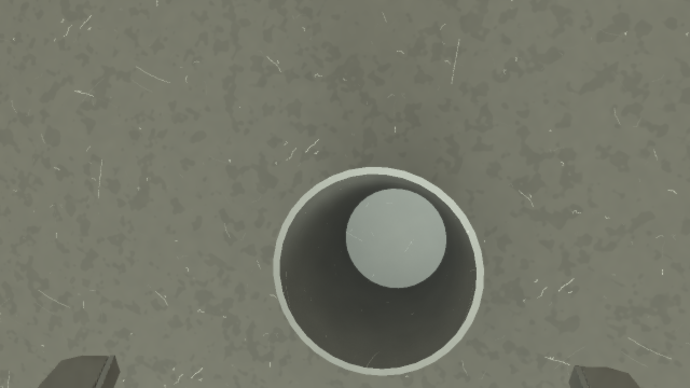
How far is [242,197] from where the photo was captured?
35.1 cm

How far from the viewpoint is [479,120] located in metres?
0.321

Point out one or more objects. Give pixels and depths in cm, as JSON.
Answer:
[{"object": "cup", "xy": [378, 271], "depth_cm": 33.6}]

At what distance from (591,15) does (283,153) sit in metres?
0.186

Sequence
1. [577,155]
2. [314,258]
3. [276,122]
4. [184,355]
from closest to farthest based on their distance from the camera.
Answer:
[314,258] → [577,155] → [276,122] → [184,355]

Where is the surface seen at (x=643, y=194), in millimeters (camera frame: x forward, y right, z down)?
(309, 160, 0)

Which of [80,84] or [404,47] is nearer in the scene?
[404,47]

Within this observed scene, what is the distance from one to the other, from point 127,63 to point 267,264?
15.2 centimetres

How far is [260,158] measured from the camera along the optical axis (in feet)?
1.138

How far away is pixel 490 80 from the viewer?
0.318 m

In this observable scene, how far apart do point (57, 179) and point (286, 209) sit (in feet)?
0.507

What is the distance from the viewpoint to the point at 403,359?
0.837 ft

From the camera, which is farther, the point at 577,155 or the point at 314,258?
the point at 577,155

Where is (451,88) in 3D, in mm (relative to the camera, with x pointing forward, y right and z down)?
(322, 59, -59)

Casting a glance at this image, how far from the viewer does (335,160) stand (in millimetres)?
338

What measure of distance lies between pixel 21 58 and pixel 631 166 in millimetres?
374

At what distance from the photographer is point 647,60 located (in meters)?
0.302

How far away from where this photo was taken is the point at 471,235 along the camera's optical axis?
239 mm
